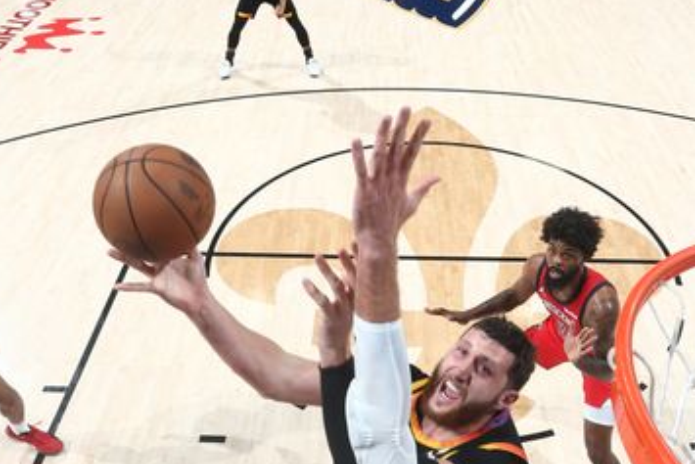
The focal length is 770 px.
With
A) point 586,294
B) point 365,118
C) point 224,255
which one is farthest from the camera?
point 365,118

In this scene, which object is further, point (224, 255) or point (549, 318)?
point (224, 255)

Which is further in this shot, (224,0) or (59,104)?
(224,0)

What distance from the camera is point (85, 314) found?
4.81m

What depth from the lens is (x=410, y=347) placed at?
14.5ft

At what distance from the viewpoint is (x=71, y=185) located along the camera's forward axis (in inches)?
240

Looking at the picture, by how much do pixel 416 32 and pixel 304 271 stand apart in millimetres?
4518

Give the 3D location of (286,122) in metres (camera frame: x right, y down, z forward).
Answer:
(-0.51, -0.96, 6.83)

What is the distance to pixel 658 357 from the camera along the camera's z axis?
160 inches

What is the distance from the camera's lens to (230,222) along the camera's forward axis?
552 cm

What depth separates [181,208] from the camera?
2647 millimetres

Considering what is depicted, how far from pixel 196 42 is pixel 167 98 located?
1.47 m

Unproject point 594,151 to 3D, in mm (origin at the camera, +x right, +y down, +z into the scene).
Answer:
(2072, -670, 6284)

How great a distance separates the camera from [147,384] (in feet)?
14.1

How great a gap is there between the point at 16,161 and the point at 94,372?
2.69 m

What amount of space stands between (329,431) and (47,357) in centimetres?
317

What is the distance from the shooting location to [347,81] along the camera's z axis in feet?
24.8

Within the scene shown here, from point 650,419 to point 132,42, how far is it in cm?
780

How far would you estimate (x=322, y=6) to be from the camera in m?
9.39

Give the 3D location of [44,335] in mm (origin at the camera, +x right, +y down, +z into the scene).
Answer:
(-1771, 614, 4665)

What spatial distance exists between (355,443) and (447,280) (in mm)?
3398

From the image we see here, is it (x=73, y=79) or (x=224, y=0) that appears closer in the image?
(x=73, y=79)

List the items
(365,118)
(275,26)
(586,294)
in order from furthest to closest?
1. (275,26)
2. (365,118)
3. (586,294)
